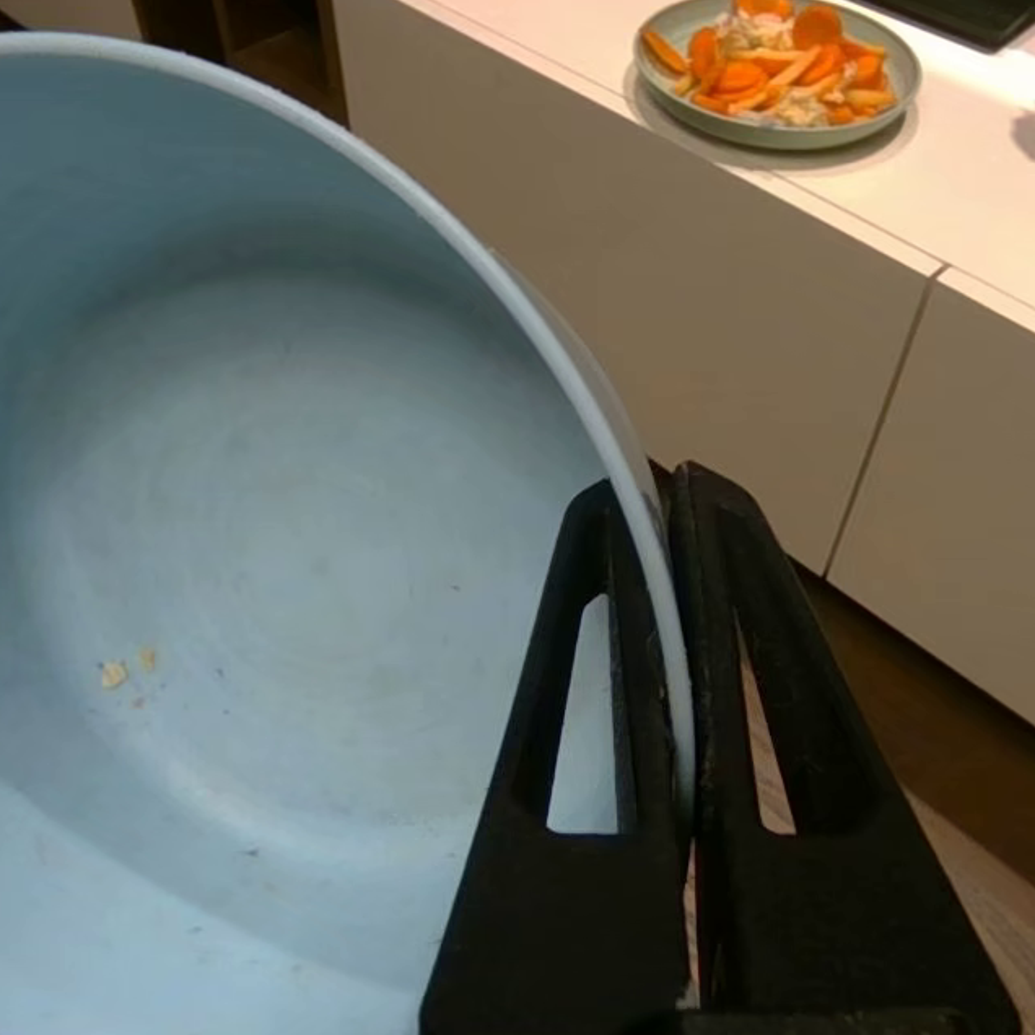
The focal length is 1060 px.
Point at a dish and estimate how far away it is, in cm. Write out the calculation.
Pixel: (777, 70)
Endpoints: (639, 35), (908, 105)
Span in the image = √((908 − 639)² + (105 − 35)²) = 278 px
True span ≈ 19.3 cm
Distance from the camera = focal length × true span / span in the image = 1060 × 19.3 / 278 = 73.6 cm
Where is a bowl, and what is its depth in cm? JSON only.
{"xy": [705, 8], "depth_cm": 77.1}
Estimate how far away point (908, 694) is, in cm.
92.7
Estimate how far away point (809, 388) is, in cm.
74.3
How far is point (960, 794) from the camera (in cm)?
87.0
